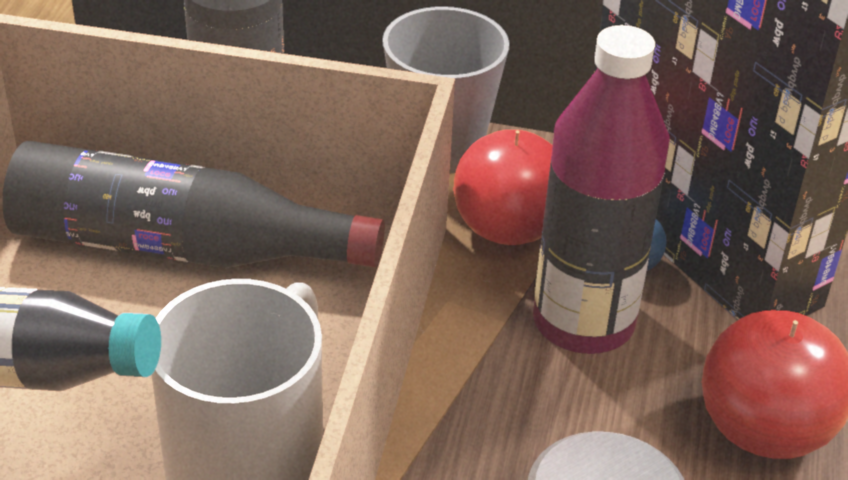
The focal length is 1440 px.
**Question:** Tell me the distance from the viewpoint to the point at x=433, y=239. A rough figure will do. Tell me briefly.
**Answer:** The depth is 89cm.

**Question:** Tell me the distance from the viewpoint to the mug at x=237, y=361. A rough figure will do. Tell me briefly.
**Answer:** The depth is 78cm.

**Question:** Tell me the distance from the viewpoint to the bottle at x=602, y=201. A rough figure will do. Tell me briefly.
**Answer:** The depth is 79cm.

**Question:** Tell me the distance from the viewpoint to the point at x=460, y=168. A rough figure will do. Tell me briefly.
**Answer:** The depth is 92cm.

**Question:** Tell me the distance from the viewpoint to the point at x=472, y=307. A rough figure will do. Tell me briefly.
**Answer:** The depth is 89cm.

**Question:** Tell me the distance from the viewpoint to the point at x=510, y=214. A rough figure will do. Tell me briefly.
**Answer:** The depth is 90cm.

